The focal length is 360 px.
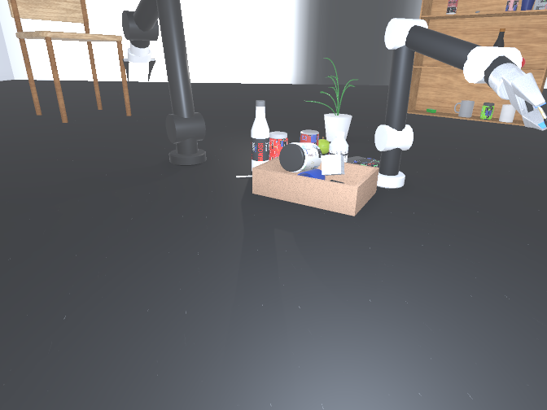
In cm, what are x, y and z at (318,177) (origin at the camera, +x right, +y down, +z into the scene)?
(12.4, -7.5, 97.6)

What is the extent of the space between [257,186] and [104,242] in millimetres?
419

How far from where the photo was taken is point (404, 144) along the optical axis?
1035 millimetres

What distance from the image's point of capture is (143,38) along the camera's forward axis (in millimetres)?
1363

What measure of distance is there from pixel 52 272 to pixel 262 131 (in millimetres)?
717

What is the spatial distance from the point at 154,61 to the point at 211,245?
112.6 centimetres

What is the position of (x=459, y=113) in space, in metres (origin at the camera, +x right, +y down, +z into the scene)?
(1.291, -0.635, 2.455)

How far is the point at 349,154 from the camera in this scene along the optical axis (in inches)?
56.81

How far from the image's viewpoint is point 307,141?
1.231 meters

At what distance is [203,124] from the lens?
125.1 cm

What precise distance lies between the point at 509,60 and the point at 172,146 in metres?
1.221

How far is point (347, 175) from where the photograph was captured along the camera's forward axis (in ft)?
3.465

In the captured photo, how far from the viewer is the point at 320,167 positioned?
1092 mm

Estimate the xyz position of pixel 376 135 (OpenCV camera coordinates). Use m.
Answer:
(0.312, -0.211, 1.076)

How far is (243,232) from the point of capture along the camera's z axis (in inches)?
31.06

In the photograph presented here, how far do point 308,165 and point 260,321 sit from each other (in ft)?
1.798

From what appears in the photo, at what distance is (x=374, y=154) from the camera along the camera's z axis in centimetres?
146.3

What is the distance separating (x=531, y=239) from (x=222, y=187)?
2.561 ft
